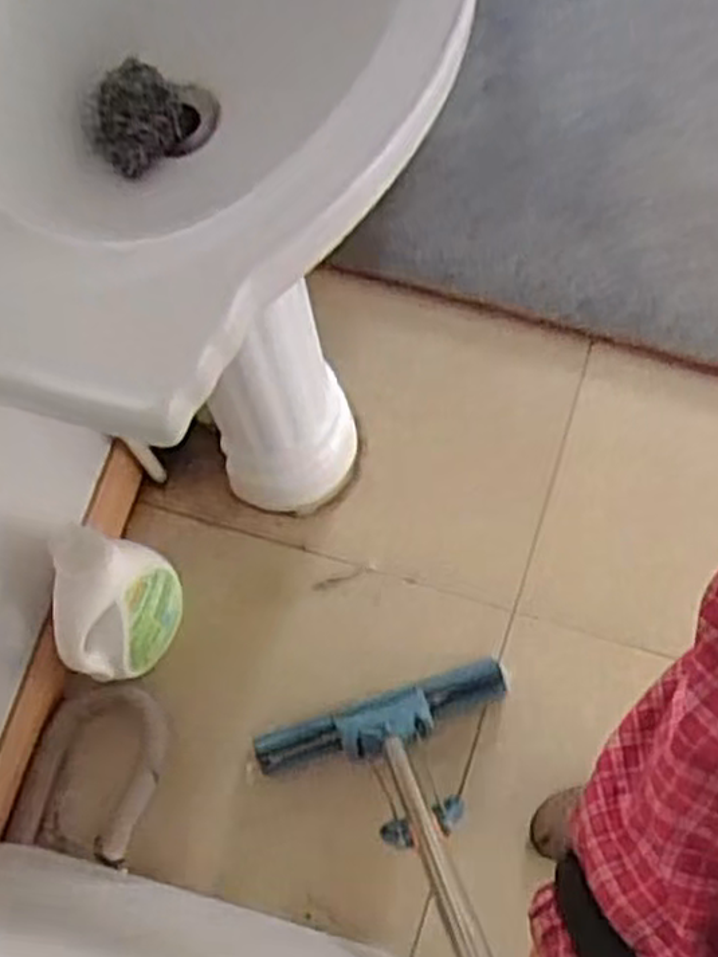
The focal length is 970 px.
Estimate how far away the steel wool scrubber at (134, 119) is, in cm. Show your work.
Edges: (133, 57), (133, 181)
Actual size ≈ 9.3 cm
Size in pixels = 181 - 57 = 124 px
Distance from the camera = focal length * actual size / size in pixels = 970 * 9.3 / 124 = 72.8 cm
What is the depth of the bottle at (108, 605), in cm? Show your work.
Edges: (99, 532), (99, 682)
Actual size ≈ 17.9 cm
Size in pixels = 682 - 532 = 150 px
Distance from the camera = focal length * actual size / size in pixels = 970 * 17.9 / 150 = 115.8 cm
